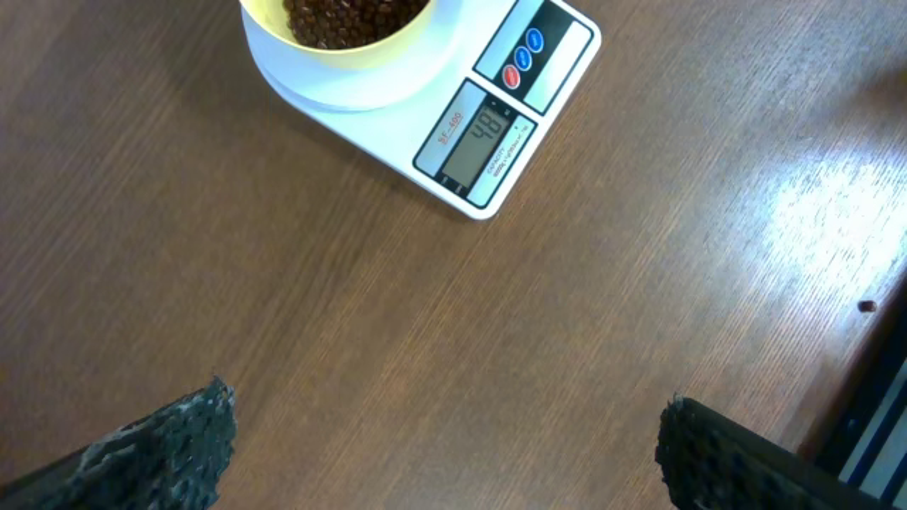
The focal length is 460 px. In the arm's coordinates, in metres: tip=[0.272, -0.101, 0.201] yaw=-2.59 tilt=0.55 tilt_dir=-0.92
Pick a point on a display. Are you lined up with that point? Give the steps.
Display: pixel (489, 125)
Spot straight below the gripper: (472, 336)
Error right in the picture ~ 0.011 m
Error up in the picture ~ 0.136 m
Picture right, in the arm's axes = (cos(yaw), sin(yaw)) = (cos(-2.59), sin(-2.59)) = (-0.852, -0.524)
Picture up, in the arm's axes = (-sin(yaw), cos(yaw)) = (0.524, -0.852)
Move = error right * picture right + error up * picture up = 0.011 * (-0.852, -0.524) + 0.136 * (0.524, -0.852) = (0.062, -0.122) m
New position = tip + move = (0.272, -0.101) + (0.062, -0.122) = (0.334, -0.223) m
Distance to move = sqrt(0.062**2 + (-0.122)**2) = 0.137 m
Lined up (within 0.02 m)? 0.137 >= 0.02, so no
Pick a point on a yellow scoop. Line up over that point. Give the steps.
Yellow scoop: pixel (373, 55)
Spot straight below the gripper: (472, 336)
Error right in the picture ~ -0.053 m
Error up in the picture ~ 0.156 m
Picture right, in the arm's axes = (cos(yaw), sin(yaw)) = (cos(-2.59), sin(-2.59)) = (-0.852, -0.524)
Picture up, in the arm's axes = (-sin(yaw), cos(yaw)) = (0.524, -0.852)
Move = error right * picture right + error up * picture up = -0.053 * (-0.852, -0.524) + 0.156 * (0.524, -0.852) = (0.127, -0.105) m
New position = tip + move = (0.272, -0.101) + (0.127, -0.105) = (0.399, -0.206) m
Distance to move = sqrt(0.127**2 + (-0.105)**2) = 0.165 m
Lined up already (within 0.02 m)? 0.165 >= 0.02, so no
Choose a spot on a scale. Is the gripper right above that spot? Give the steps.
Scale: pixel (448, 112)
Spot straight below the gripper: (472, 336)
Error right in the picture ~ -0.015 m
Error up in the picture ~ 0.143 m
Picture right, in the arm's axes = (cos(yaw), sin(yaw)) = (cos(-2.59), sin(-2.59)) = (-0.852, -0.524)
Picture up, in the arm's axes = (-sin(yaw), cos(yaw)) = (0.524, -0.852)
Move = error right * picture right + error up * picture up = -0.015 * (-0.852, -0.524) + 0.143 * (0.524, -0.852) = (0.088, -0.114) m
New position = tip + move = (0.272, -0.101) + (0.088, -0.114) = (0.360, -0.215) m
Distance to move = sqrt(0.088**2 + (-0.114)**2) = 0.144 m
Lined up (within 0.02 m)? 0.144 >= 0.02, so no
